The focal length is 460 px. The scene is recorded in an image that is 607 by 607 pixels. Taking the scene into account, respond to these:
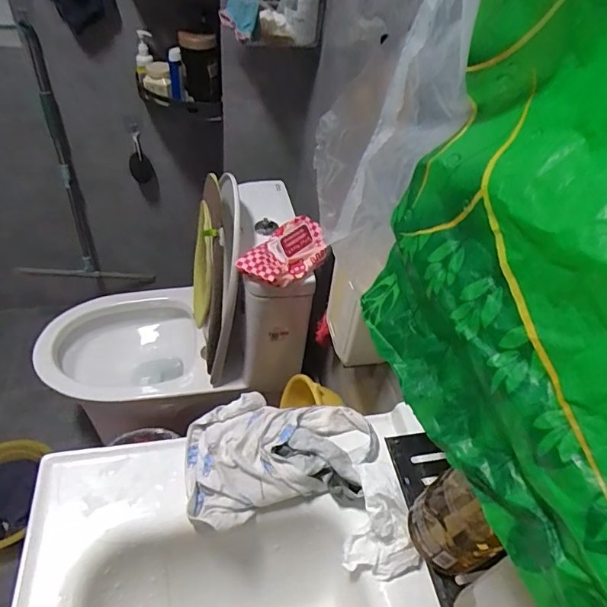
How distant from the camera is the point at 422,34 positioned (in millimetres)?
263

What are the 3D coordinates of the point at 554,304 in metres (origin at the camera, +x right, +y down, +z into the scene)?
(0.097, 0.000, 0.175)

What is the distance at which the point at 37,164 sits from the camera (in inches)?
49.99

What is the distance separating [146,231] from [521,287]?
1.541m

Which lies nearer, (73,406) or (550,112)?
(550,112)

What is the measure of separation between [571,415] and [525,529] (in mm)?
67

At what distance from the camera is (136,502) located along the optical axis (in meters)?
0.551

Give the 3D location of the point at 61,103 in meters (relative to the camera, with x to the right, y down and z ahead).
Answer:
(-0.566, -0.468, 1.068)

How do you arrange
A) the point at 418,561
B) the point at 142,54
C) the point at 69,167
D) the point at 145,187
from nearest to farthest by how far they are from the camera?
the point at 418,561
the point at 142,54
the point at 69,167
the point at 145,187

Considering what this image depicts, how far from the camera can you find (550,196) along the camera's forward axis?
172 mm

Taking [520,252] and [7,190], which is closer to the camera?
[520,252]

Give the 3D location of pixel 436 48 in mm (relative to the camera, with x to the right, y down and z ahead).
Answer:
(74, -142, 254)

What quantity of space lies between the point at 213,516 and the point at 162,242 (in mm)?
1232

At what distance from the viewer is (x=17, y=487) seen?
1.192m

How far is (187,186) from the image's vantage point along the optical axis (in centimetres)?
144.0

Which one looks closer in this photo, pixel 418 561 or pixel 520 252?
pixel 520 252

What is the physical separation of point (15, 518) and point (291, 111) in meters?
1.273

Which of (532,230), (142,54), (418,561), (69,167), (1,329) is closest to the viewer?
(532,230)

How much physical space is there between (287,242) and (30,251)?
3.263 feet

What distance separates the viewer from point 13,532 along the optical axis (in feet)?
3.793

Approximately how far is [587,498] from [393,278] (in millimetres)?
165

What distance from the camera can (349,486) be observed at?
1.840 ft

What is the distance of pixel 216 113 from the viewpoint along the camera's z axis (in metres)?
1.128
